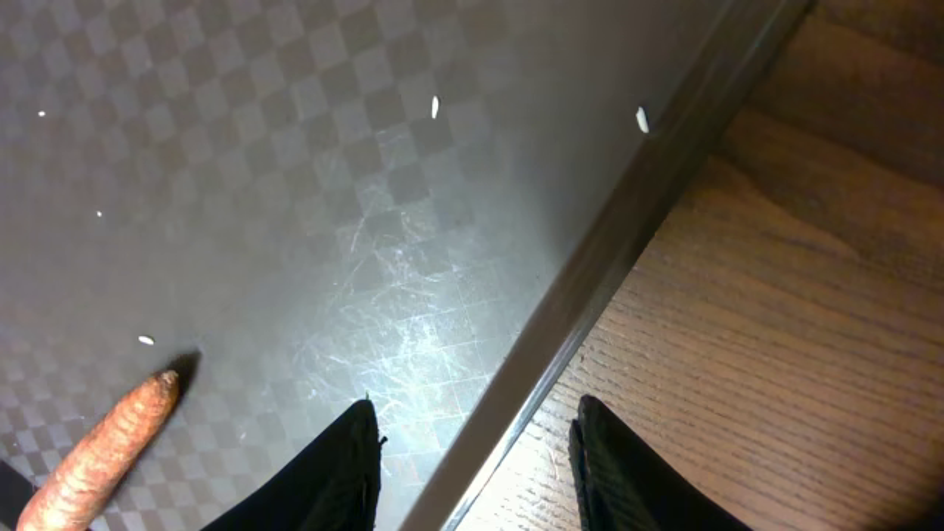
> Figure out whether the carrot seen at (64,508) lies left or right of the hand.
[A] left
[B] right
A
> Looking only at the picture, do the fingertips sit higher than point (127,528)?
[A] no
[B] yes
B
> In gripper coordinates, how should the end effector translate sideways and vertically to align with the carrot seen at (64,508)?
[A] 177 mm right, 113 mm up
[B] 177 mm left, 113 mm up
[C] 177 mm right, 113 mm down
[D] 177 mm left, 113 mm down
D
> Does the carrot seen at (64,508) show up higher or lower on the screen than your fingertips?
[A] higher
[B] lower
B
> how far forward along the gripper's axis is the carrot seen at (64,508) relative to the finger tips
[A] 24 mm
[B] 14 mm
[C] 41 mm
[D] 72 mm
D
